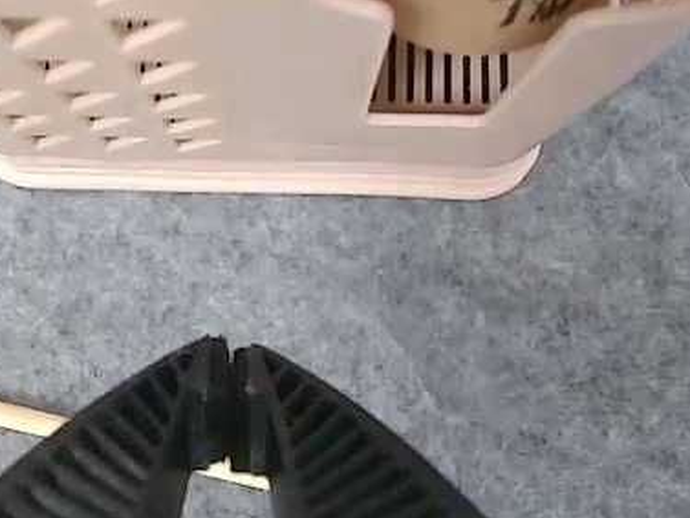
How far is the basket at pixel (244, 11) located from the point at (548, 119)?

6.9 cm

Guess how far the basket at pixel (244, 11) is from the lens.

10.5 cm

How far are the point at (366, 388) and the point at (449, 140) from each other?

6.7 cm

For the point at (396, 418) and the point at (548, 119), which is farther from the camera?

the point at (396, 418)

